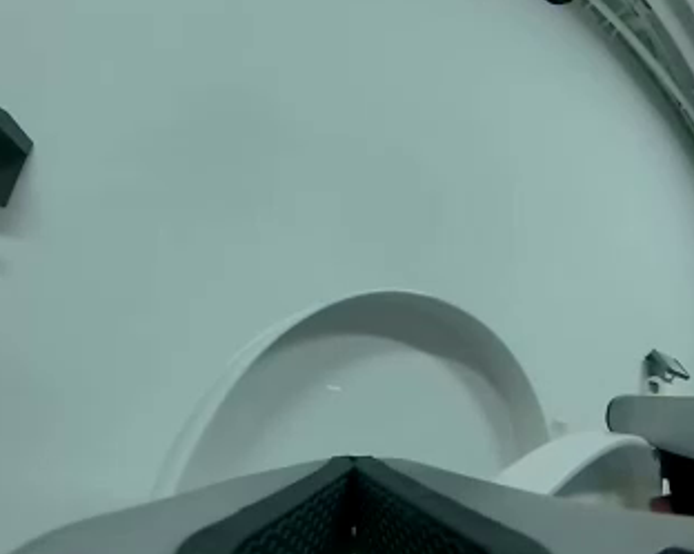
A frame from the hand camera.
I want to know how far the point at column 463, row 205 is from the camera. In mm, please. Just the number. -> 619
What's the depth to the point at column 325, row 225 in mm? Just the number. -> 501
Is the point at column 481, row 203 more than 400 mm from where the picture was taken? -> yes
